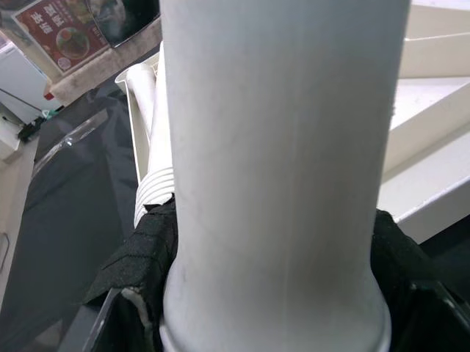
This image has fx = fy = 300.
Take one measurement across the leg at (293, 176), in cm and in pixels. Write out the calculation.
True span ≈ 4.3 cm
Opposite edges: (175, 176), (380, 176)
Span in pixels = 380 - 175 = 205 px
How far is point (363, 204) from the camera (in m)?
0.061
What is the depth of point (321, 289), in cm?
6.1
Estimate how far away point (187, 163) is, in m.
0.062
